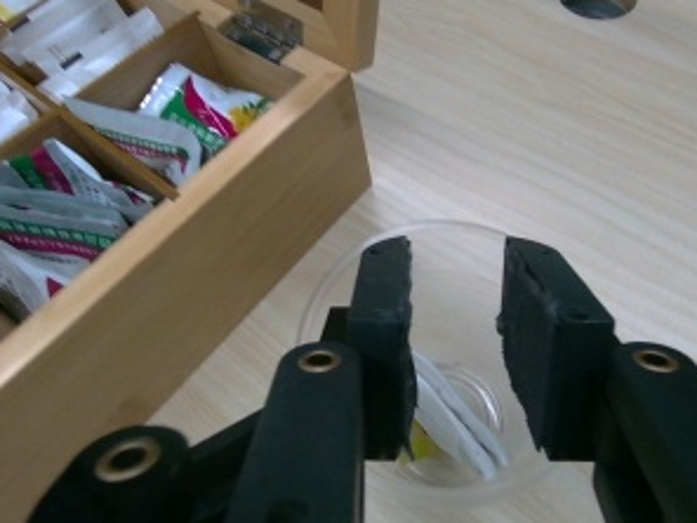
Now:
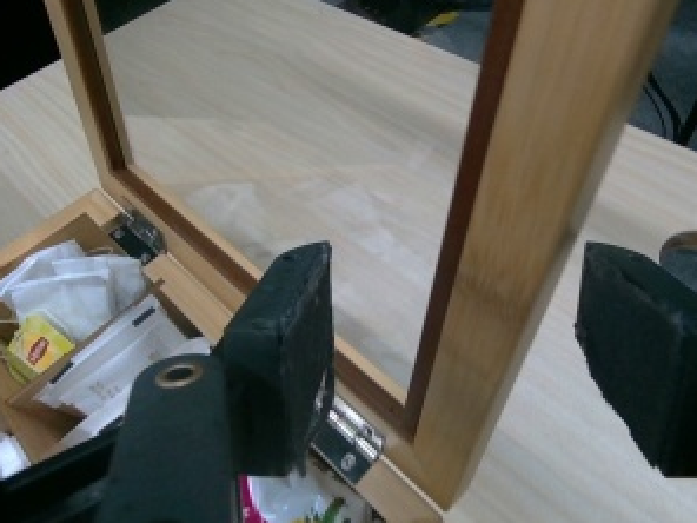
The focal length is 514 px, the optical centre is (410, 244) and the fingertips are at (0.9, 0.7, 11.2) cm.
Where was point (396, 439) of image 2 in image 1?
[309, 10]
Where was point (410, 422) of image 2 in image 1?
out of view
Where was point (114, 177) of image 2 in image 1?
out of view
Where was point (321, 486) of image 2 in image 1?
[252, 90]
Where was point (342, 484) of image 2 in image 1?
[270, 66]
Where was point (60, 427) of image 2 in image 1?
[25, 81]
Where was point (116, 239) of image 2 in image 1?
out of view
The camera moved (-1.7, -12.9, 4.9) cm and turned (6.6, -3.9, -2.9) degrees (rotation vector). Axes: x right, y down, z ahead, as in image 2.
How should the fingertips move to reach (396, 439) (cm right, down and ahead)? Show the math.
Match in image 1: (309, 10)
Lens distortion: small
Without the rotation = (309, 10) rotated by (-6.6, 3.9, 2.9) degrees = (358, 76)
Parallax in y = 76 − 439 = -363 px
Pixels from centre = 76 − 244 = -168 px
Depth = (focal length × move down − pixels from centre × move ahead) / parallax = (514 × (-12.9) − (-168) × 4.9) / (-363) = (-6630.6 − (-823.2)) / (-363) = -5807.4 / (-363) = 16.0 cm
Right of the camera = (x − centre x) × depth / focal length = (396 − 410) × 16.0 / 514 = -0.4 cm
Down from the camera = (y − centre y) × depth / focal length = (439 − 244) × 16.0 / 514 = 6.1 cm
Offset = (right, down, depth) − fingertips = (-0.4, 6.1, 16.0) − (0.9, 0.7, 11.2) = (-1.3, 5.4, 4.8) cm
Between the fingers? no
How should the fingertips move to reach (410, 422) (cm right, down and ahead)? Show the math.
Match in image 1: out of view, so can't triangulate
Depth ≈ 15.3 cm
Right of the camera = (x − centre x) × depth / focal length = (410 − 410) × 15.3 / 514 = 0.0 cm
Down from the camera = (y − centre y) × depth / focal length = (422 − 244) × 15.3 / 514 = 5.3 cm
Offset = (right, down, depth) − fingertips = (0.0, 5.3, 15.3) − (0.9, 0.7, 11.2) = (-0.9, 4.6, 4.1) cm
Between the fingers? no
